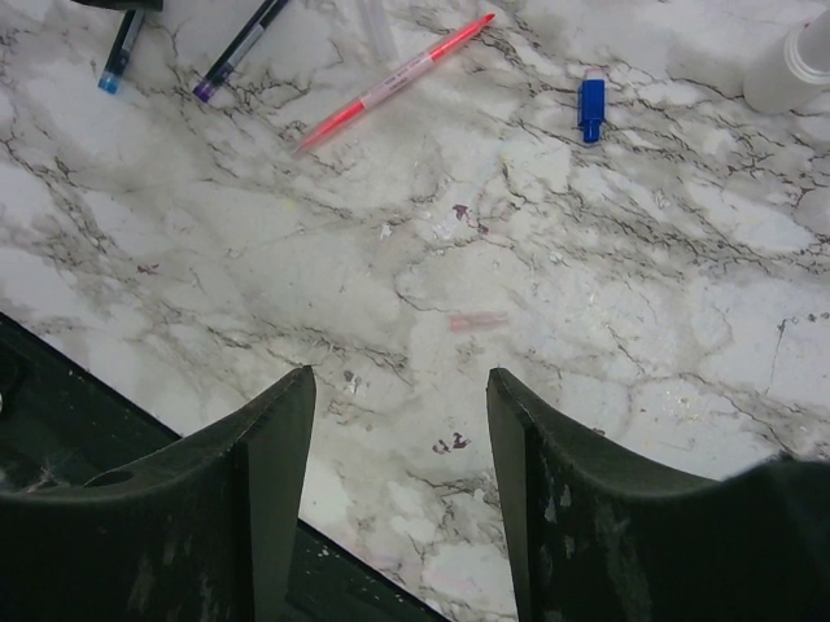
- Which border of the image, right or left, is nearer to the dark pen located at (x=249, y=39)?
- left
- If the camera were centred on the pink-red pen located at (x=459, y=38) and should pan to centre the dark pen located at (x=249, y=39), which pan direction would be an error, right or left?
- right
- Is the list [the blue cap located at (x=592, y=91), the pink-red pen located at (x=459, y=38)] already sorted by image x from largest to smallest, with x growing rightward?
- yes
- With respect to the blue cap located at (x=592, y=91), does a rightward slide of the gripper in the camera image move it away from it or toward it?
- toward it
